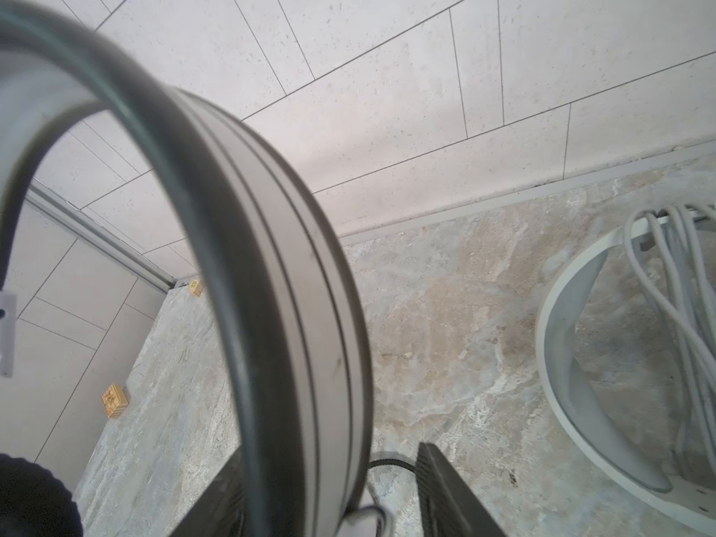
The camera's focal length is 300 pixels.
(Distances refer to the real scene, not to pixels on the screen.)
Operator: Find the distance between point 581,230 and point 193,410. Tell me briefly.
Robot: roughly 20.2 in
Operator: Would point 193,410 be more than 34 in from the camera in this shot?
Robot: no
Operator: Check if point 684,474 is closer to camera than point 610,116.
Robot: yes
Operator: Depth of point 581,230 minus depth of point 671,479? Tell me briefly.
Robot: Approximately 5.1 in.
